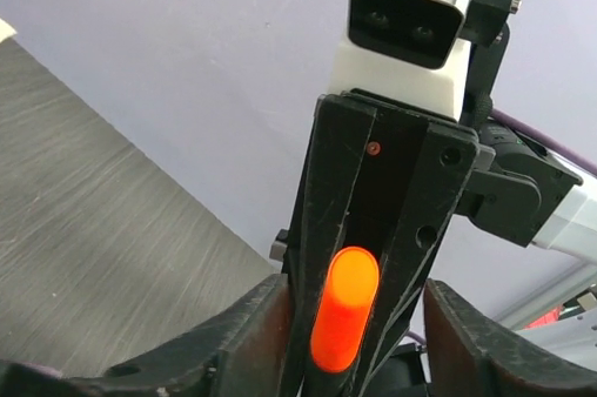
the orange cap span = 4.1 centimetres
the orange cap real width = 1.5 centimetres
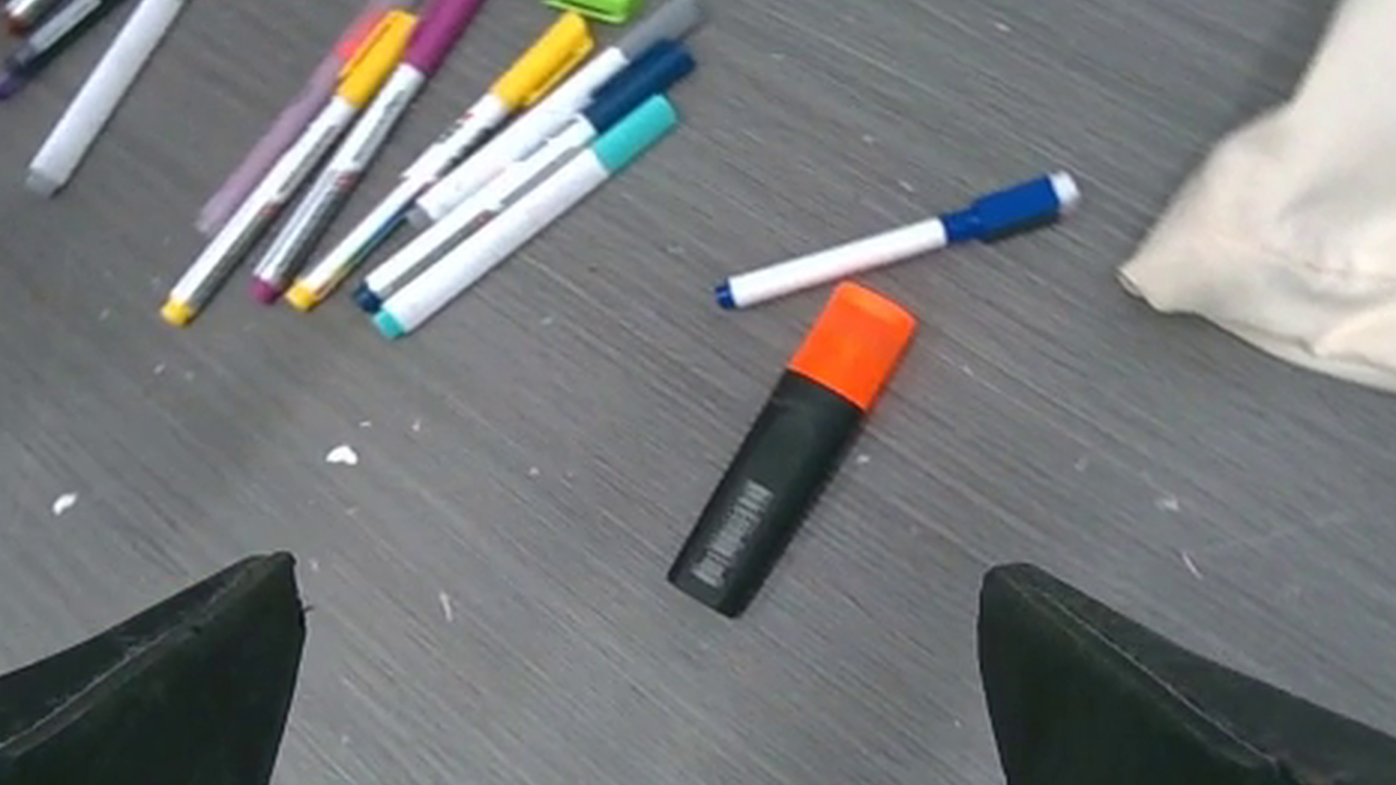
the stubby black highlighter span = 10.4 centimetres
the stubby black highlighter real width = 2.7 centimetres
